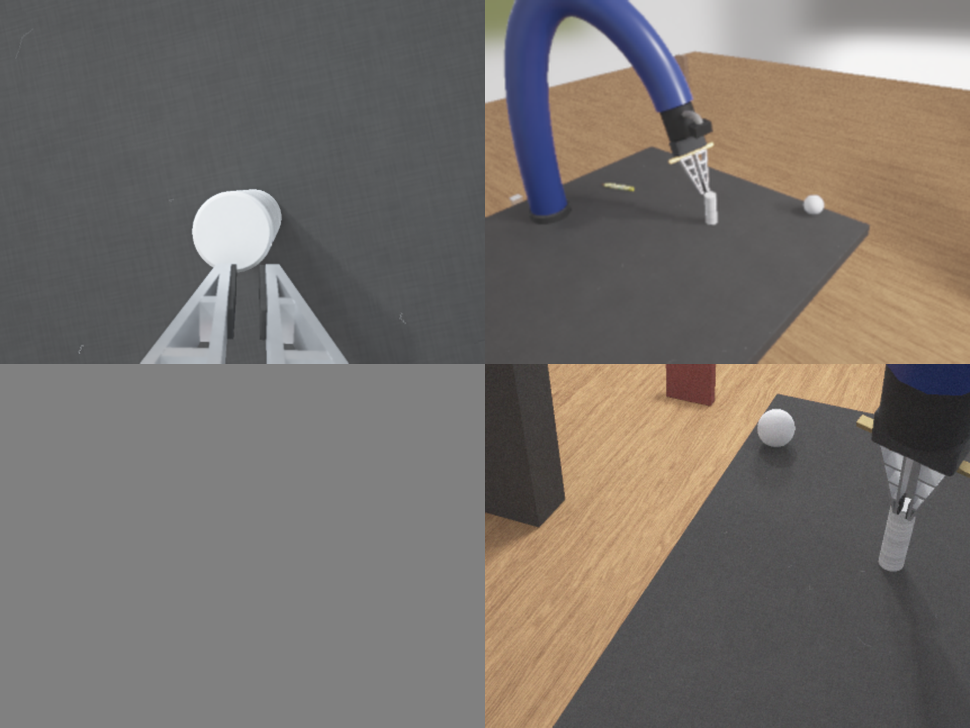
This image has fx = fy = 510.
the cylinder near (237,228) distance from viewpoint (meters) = 0.15
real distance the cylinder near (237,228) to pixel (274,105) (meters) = 0.09
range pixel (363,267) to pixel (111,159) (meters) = 0.12
